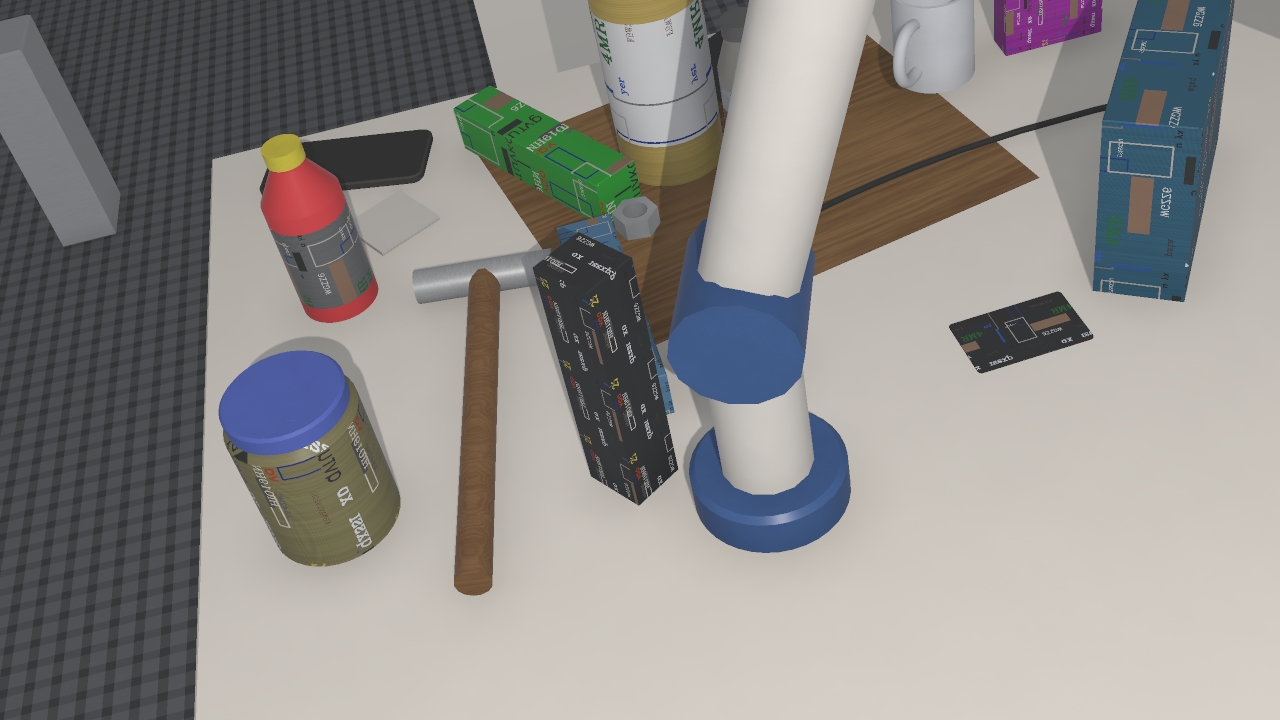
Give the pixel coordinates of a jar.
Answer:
[309,457]

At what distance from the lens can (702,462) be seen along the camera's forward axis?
0.973m

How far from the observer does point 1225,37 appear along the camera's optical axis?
3.423 feet

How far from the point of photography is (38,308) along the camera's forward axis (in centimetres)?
258.4

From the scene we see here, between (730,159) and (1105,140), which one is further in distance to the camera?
(1105,140)

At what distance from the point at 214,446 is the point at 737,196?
20.14 inches

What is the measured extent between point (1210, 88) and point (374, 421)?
0.621 metres

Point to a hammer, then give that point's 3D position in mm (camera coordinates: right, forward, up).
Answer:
(478, 398), at (-114, 1064, -27)

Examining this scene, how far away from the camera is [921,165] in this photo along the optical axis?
1207 millimetres

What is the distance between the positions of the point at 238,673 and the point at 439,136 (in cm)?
57.4

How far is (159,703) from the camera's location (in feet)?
6.327

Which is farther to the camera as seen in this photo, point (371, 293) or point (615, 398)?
point (371, 293)

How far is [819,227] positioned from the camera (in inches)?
46.37

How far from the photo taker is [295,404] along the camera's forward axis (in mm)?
942

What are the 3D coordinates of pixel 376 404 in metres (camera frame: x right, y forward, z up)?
(-0.196, 1.116, -0.033)

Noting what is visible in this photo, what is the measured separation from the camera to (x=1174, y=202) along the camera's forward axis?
0.999 meters

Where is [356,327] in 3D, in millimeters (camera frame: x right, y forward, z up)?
(-223, 1184, 26)

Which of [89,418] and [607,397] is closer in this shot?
[607,397]

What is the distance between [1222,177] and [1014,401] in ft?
0.932
